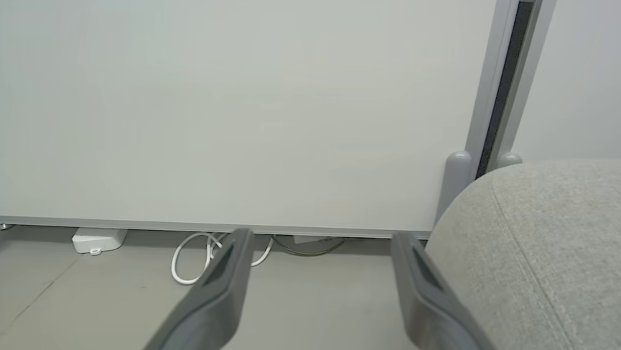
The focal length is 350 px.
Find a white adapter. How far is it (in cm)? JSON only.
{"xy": [99, 239], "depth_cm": 74.0}
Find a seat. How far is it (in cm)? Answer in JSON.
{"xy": [586, 267], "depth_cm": 18.6}
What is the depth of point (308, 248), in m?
0.75
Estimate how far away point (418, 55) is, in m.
0.50
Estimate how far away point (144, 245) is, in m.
0.77
